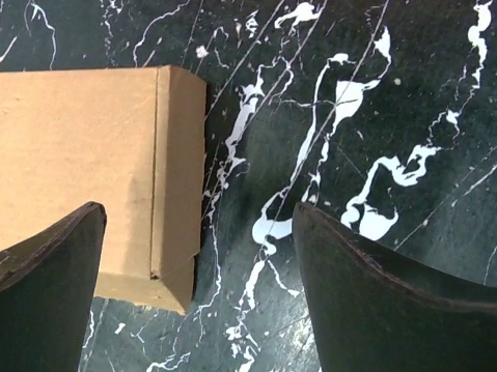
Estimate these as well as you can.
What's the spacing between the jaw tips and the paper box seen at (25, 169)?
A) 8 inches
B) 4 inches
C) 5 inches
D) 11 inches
B

